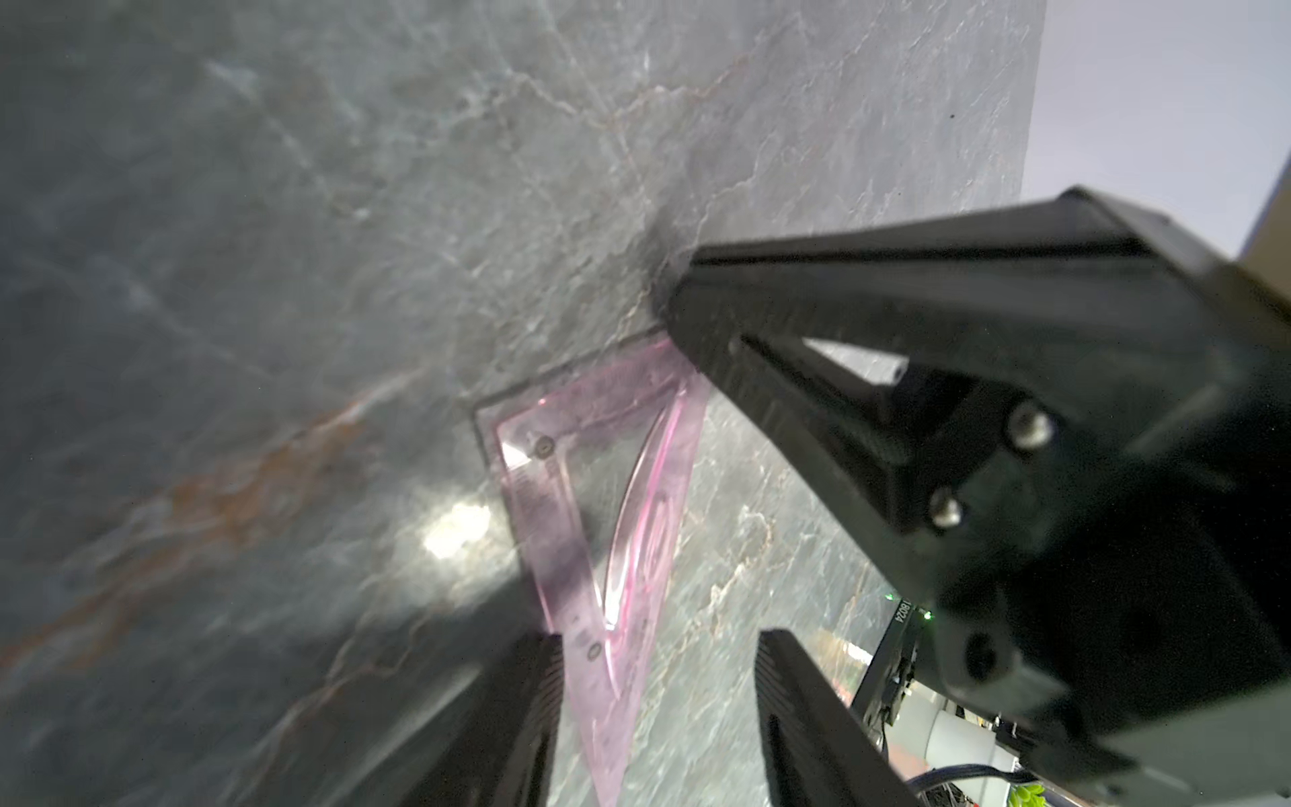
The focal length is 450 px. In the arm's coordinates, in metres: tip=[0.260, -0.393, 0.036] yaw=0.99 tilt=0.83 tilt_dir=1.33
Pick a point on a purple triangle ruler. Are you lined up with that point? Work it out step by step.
Purple triangle ruler: at (600, 489)
Spot straight below the gripper: (598, 615)
Error right in the picture ≈ 0.001 m
Error up in the picture ≈ 0.029 m
Picture right, in the arm's axes = (cos(yaw), sin(yaw)) = (cos(0.99), sin(0.99)) = (0.549, 0.836)
Picture up, in the arm's axes = (-sin(yaw), cos(yaw)) = (-0.836, 0.549)
Move = error right * picture right + error up * picture up = 0.001 * (0.549, 0.836) + 0.029 * (-0.836, 0.549) = (-0.024, 0.017) m
New position = tip + move = (0.260, -0.393) + (-0.024, 0.017) = (0.236, -0.376) m
Length of the move = sqrt((-0.024)^2 + 0.017^2) = 0.029 m
Lined up (within 0.02 m)? 0.029 >= 0.02, so no
